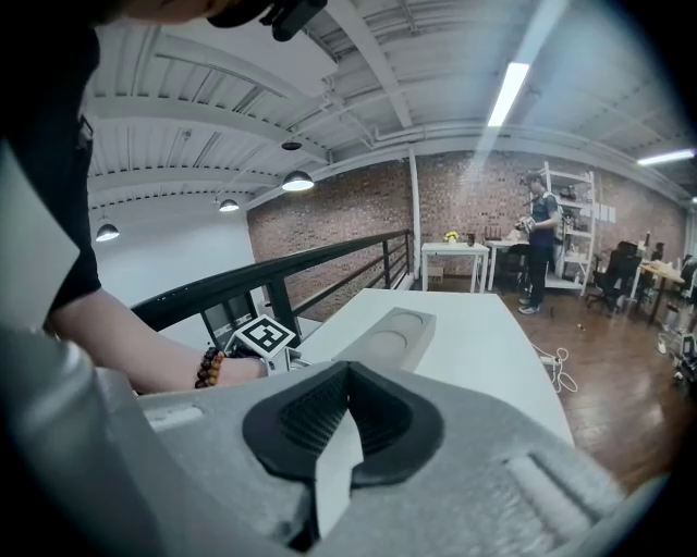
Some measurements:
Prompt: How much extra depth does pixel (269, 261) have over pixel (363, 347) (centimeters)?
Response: roughly 23 centimetres

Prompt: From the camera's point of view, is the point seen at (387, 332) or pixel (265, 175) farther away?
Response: pixel (265, 175)

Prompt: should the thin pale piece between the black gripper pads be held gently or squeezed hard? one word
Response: gently

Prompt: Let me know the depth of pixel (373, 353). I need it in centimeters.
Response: roughly 29 centimetres

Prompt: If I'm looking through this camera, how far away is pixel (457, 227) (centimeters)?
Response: roughly 258 centimetres

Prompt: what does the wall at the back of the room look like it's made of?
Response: it looks like it's made of brick.

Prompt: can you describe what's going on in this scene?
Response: it's an indoor workspace seen through a round fisheye view, with a white table and a gripper up close. someone wearing a beaded bracelet is working at the left, and another person is standing in the background near some shelves. there are more tables and office chairs around the room.

